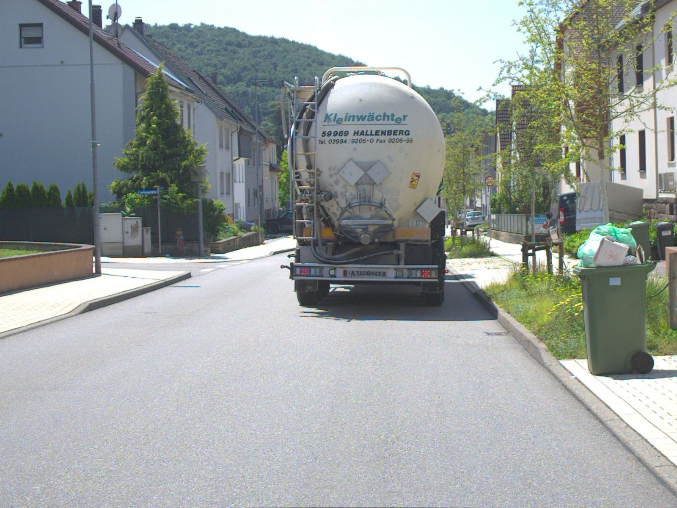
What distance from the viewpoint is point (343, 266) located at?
22090 millimetres

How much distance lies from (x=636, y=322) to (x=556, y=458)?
432 cm

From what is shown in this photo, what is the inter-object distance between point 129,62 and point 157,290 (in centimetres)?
2956

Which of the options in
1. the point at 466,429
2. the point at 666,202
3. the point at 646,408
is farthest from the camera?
the point at 666,202

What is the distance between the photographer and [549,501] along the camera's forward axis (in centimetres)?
801

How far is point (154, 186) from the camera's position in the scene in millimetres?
52548

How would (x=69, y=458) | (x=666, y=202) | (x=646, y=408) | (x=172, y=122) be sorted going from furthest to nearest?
(x=172, y=122), (x=666, y=202), (x=646, y=408), (x=69, y=458)

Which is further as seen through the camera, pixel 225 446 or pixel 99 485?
pixel 225 446

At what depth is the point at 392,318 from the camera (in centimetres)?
2197

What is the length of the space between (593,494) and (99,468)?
10.1 ft

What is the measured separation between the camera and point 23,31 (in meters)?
57.0

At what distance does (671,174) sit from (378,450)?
122 feet

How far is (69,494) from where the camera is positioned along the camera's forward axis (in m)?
8.06

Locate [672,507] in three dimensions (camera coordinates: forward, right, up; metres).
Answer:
(7.79, 1.80, -1.36)

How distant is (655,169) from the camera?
47.5m

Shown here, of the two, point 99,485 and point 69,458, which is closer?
point 99,485

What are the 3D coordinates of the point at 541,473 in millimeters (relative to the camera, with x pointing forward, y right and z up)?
(8776, 1232, -1323)

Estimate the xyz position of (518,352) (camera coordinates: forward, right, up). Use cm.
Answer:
(1666, 206, -112)

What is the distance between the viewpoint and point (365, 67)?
22710mm

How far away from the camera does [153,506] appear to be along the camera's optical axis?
776 centimetres

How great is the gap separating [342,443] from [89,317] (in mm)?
12707

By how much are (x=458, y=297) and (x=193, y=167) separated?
86.0 feet

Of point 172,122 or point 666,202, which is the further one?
point 172,122
